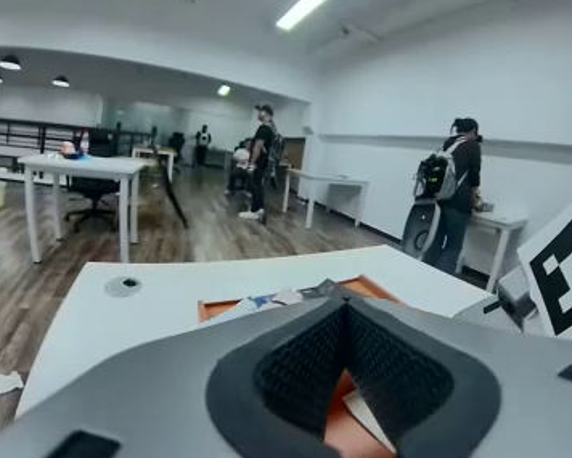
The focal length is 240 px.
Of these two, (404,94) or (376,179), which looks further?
(376,179)

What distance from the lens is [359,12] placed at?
100.00 inches

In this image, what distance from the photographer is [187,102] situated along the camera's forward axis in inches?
202.90

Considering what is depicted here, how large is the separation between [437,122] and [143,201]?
13.125ft

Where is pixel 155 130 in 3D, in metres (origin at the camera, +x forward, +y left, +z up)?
(5.212, 3.115, 2.111)

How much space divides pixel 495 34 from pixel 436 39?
2.658 feet

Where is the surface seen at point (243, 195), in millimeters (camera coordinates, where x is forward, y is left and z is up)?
(4937, 864, 660)

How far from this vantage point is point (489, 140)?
1.780 m

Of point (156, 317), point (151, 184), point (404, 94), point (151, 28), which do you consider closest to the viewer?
point (156, 317)

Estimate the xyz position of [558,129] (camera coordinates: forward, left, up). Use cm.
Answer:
(113.3, -228.0, 74.7)

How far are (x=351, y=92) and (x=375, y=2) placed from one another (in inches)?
61.47

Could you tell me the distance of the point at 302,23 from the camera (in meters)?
3.237

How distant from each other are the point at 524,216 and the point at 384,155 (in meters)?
2.064

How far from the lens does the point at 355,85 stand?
3497mm

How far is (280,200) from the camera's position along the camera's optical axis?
5.043 m

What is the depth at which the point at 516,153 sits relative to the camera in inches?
62.12

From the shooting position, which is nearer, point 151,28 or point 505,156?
point 505,156

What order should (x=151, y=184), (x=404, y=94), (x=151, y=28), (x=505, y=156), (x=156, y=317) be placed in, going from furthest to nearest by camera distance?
(x=151, y=184)
(x=151, y=28)
(x=404, y=94)
(x=505, y=156)
(x=156, y=317)

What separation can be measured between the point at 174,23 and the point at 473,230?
17.432 feet

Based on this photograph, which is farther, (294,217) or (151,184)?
(151,184)

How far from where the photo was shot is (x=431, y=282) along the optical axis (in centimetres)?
54.1

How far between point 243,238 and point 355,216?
203.4cm

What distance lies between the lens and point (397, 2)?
2066mm
